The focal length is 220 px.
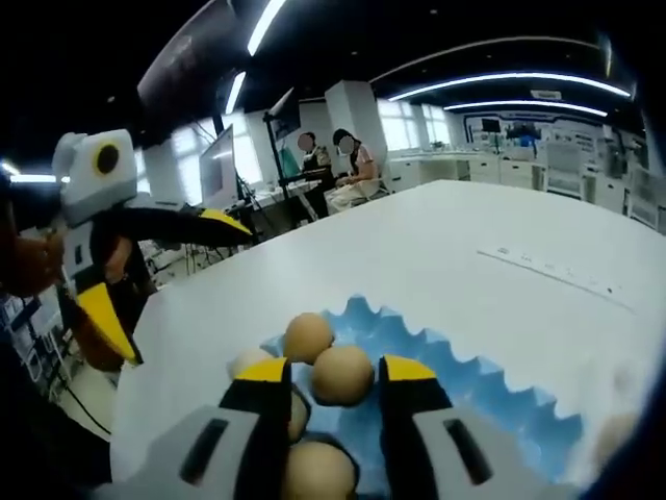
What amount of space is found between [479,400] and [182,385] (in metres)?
0.27

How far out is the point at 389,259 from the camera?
32.6cm

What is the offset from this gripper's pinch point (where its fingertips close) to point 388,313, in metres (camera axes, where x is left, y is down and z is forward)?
(-0.033, -0.009, 0.048)

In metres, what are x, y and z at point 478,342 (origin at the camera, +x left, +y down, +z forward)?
(-0.125, 0.074, 0.152)

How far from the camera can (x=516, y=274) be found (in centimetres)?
20.9

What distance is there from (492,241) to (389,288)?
8.33 inches

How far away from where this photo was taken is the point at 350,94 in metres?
3.33

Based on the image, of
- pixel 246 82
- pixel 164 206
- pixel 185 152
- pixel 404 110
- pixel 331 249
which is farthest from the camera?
pixel 404 110

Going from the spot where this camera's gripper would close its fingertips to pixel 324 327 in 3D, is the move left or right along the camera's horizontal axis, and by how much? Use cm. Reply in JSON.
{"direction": "left", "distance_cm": 2.0}

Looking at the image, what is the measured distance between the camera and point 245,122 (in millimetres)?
3555

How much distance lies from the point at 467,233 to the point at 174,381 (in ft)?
1.62

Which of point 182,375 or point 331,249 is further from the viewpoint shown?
point 331,249

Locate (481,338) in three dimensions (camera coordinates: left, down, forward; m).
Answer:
(-0.130, 0.072, 0.155)

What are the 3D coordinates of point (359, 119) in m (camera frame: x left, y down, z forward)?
(-0.463, -2.657, 3.573)

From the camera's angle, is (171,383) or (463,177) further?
(463,177)

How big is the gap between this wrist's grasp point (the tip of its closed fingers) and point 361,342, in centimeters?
3.7

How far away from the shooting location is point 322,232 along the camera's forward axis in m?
0.52

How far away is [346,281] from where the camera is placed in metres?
0.30

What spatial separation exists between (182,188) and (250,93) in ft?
7.18

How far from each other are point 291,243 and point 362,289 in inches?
10.95

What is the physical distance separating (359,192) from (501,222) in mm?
1807

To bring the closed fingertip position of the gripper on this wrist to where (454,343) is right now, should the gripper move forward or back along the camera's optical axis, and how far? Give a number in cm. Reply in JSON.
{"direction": "forward", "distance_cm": 3.4}

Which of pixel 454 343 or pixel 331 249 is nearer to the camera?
pixel 454 343

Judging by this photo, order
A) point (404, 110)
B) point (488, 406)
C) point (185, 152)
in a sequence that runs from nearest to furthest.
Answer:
1. point (488, 406)
2. point (185, 152)
3. point (404, 110)

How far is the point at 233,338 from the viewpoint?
23.4 centimetres

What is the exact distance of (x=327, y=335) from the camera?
0.15 metres

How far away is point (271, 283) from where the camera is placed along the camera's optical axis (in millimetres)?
342
